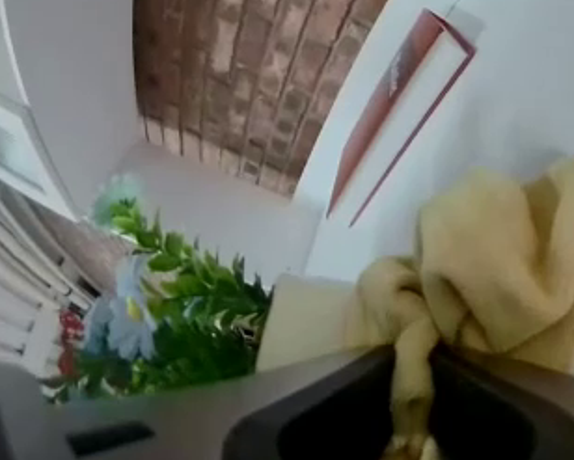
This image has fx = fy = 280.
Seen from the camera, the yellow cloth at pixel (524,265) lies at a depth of 0.074 m.
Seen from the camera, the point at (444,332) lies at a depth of 0.091 m.
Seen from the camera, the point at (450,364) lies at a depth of 0.077 m.
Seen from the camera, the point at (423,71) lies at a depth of 0.196 m.
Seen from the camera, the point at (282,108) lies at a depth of 0.617 m.
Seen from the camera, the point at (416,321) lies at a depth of 0.097 m.
